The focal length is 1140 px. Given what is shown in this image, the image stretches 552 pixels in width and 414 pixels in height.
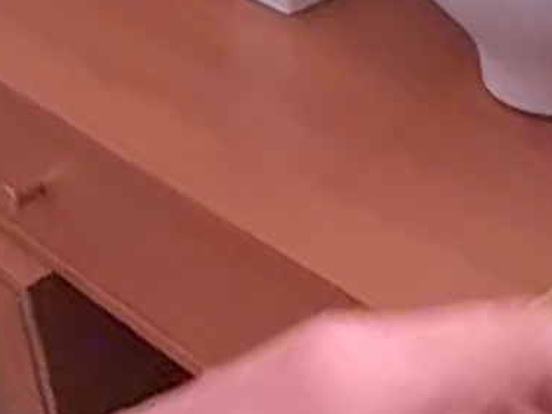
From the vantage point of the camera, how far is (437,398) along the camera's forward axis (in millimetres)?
227

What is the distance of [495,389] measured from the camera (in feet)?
0.747

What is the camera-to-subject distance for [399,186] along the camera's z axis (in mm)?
703

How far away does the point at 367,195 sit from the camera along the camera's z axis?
27.98 inches

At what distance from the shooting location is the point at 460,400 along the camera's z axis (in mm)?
228
